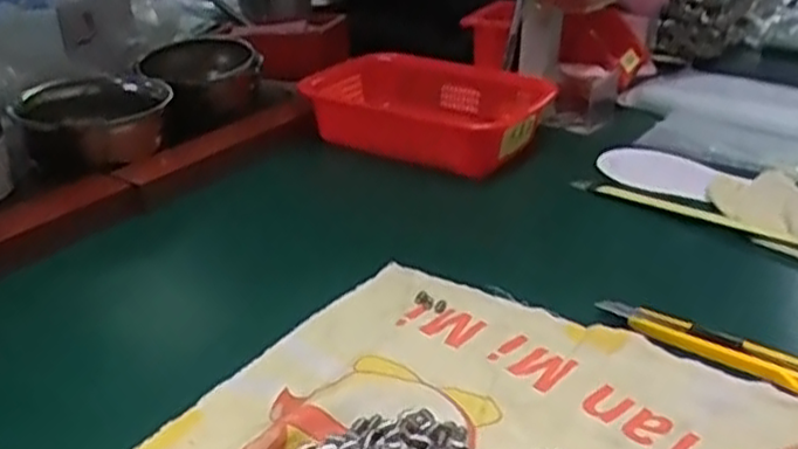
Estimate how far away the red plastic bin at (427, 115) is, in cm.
80.1
